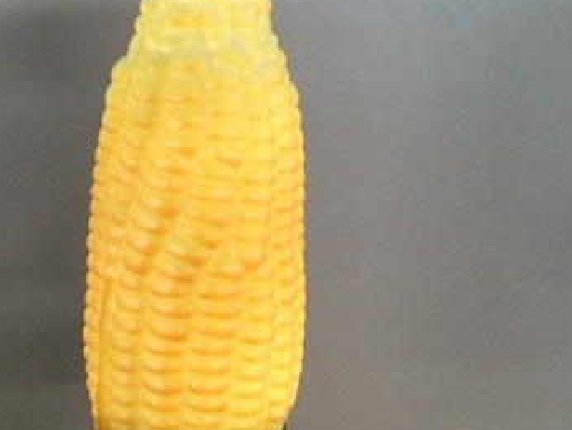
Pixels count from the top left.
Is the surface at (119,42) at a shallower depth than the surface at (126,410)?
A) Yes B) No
B)
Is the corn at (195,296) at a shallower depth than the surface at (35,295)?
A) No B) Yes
B)
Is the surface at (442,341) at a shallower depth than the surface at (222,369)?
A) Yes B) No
B)
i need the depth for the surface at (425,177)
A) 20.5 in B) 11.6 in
B)
